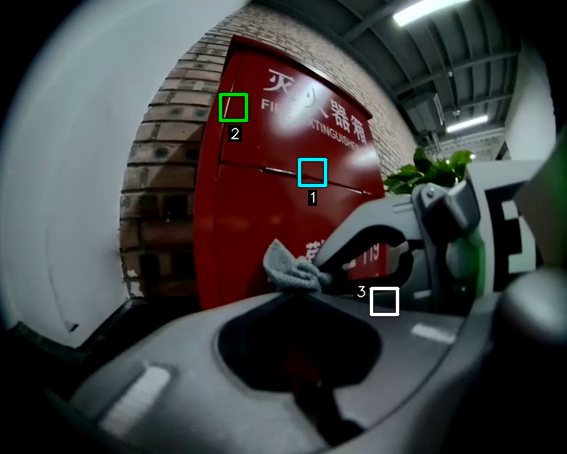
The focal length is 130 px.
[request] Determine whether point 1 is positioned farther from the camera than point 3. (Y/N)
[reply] Y
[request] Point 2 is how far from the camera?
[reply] 4.1 in or so.
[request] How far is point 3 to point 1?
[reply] My estimate is 5.7 in.
